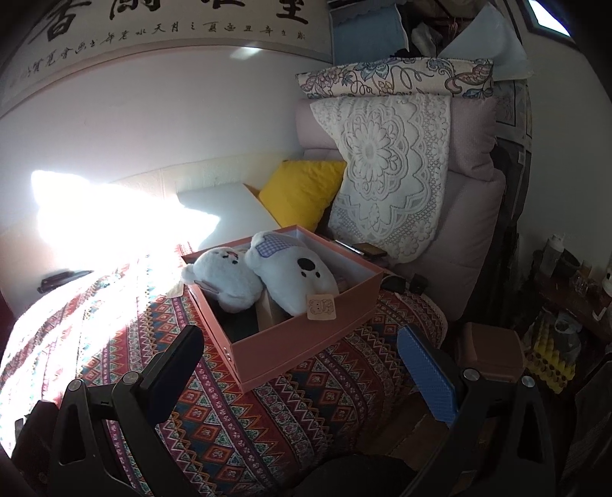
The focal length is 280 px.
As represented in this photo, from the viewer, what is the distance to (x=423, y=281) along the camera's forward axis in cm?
69.0

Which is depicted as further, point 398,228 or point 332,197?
point 332,197

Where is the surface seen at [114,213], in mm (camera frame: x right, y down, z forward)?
(-719, -188, 759)

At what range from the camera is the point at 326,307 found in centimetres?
43.9

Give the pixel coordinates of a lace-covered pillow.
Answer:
[386, 168]

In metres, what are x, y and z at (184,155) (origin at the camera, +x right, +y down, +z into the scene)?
(-0.458, -0.412, 0.840)

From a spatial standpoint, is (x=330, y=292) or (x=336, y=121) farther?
(x=336, y=121)

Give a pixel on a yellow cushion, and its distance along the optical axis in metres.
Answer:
(301, 191), 0.887 metres

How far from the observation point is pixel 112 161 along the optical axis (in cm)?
67.7

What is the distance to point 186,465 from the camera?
0.257m

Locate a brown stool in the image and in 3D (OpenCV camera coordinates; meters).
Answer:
(490, 355), at (0.623, 0.310, 0.661)

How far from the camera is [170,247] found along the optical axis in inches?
34.34

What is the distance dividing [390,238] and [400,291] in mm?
171

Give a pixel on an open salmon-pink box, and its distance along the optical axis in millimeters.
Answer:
(298,340), 441 millimeters

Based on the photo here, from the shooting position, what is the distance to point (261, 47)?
766 mm

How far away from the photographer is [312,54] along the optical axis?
895 mm

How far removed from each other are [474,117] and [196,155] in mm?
940

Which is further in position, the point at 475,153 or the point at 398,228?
the point at 398,228

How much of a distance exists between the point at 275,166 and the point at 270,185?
0.124 meters

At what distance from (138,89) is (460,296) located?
50.81 inches

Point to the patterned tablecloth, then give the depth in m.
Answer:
(306, 416), 0.379 m

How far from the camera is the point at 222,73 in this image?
75.4 cm

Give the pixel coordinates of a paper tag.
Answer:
(321,305)
